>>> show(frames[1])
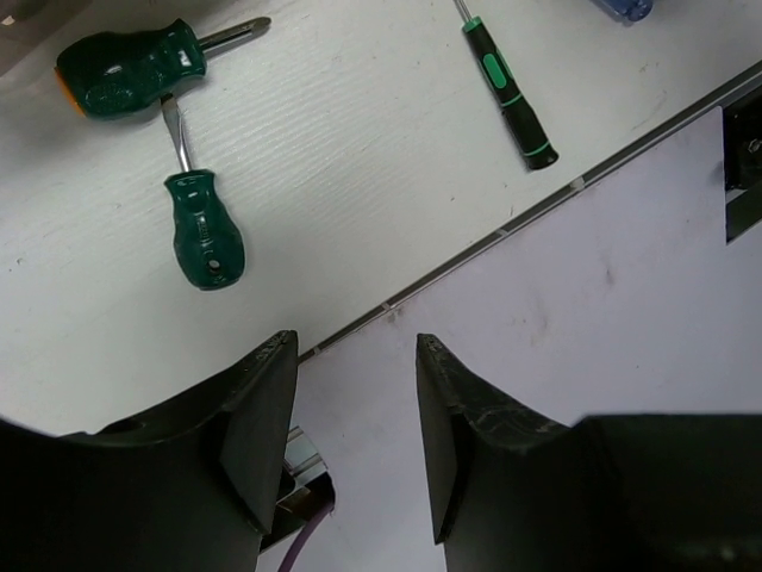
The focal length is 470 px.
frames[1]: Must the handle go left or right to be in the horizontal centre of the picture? Right.
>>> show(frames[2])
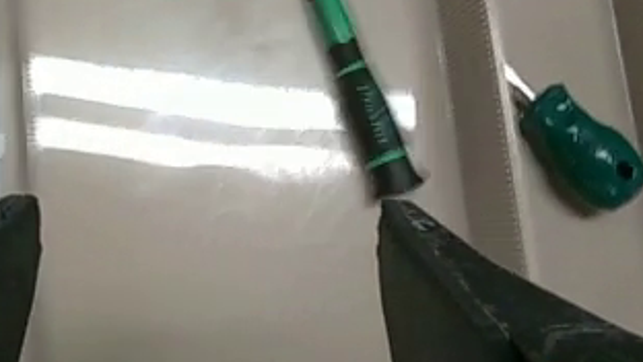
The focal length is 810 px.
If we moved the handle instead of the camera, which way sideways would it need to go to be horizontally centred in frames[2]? Left.
